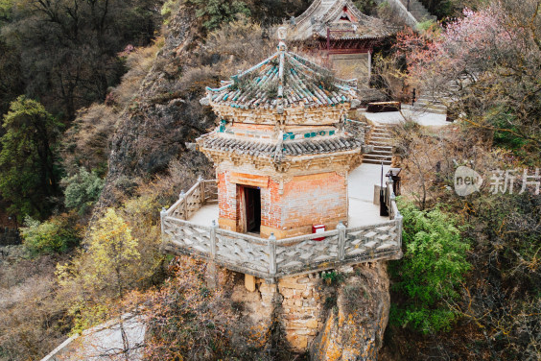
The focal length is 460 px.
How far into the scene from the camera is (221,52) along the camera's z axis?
2495 centimetres

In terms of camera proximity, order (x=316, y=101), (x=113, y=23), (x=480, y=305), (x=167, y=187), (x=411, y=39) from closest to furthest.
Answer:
(x=316, y=101) → (x=480, y=305) → (x=167, y=187) → (x=411, y=39) → (x=113, y=23)

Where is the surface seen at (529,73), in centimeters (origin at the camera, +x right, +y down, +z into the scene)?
(884, -365, 1534)

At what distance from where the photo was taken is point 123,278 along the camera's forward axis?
13804mm

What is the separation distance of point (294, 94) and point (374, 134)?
1175 cm

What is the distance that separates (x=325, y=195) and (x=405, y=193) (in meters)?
5.28

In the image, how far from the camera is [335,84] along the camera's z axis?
489 inches

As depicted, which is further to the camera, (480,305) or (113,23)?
(113,23)

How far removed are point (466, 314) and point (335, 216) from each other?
4.84 metres

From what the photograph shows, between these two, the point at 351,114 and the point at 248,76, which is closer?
the point at 248,76

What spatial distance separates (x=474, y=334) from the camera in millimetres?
14252

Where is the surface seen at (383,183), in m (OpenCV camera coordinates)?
(4.27, 0.13, 17.17)

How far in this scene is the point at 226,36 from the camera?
26.1m

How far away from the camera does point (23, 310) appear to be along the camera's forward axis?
18746mm

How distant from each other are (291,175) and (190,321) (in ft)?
16.0

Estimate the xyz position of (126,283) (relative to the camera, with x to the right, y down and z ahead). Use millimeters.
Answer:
(-4337, 3102, 13872)

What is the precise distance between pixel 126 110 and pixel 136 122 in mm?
2492

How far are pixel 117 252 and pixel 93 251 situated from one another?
1874 millimetres

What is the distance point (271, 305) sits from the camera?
12.7m

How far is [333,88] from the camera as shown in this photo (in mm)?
12475

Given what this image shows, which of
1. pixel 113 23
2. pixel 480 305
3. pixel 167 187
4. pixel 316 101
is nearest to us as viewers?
pixel 316 101

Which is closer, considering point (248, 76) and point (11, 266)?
point (248, 76)

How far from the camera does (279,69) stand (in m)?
12.1
